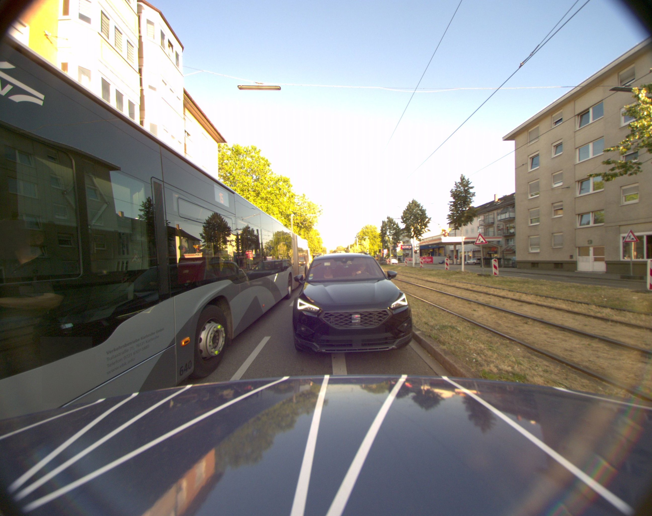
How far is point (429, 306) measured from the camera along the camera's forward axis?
7.33 metres

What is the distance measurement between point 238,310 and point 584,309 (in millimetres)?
9384

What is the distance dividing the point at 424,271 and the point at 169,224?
22.2m

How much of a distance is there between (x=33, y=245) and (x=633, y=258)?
90.8ft

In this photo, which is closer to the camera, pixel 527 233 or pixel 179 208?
pixel 179 208

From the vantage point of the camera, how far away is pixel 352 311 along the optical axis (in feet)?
10.4

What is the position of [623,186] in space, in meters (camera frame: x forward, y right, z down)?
(15.86, 20.51, -5.13)

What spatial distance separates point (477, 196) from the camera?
658 inches

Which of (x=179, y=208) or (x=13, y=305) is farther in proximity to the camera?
(x=179, y=208)

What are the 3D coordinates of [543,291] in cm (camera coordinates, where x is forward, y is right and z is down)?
(977, 922, 131)

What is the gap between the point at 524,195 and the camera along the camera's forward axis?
2365cm

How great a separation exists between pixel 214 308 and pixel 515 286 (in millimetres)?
13736

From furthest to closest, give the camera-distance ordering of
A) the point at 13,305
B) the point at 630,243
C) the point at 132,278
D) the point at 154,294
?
1. the point at 630,243
2. the point at 154,294
3. the point at 132,278
4. the point at 13,305

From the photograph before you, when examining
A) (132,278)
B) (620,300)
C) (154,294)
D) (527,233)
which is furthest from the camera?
(527,233)

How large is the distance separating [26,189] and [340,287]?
3512mm

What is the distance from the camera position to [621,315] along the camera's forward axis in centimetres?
593

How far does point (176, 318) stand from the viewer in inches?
95.9

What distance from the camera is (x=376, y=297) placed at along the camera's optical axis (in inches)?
142

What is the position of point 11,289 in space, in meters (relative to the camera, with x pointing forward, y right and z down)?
(1.50, -2.07, 0.19)

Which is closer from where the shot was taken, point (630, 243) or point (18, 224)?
point (18, 224)

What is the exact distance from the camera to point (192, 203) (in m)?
2.78

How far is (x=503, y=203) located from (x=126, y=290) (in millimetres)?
60658

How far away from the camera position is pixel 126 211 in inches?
76.3
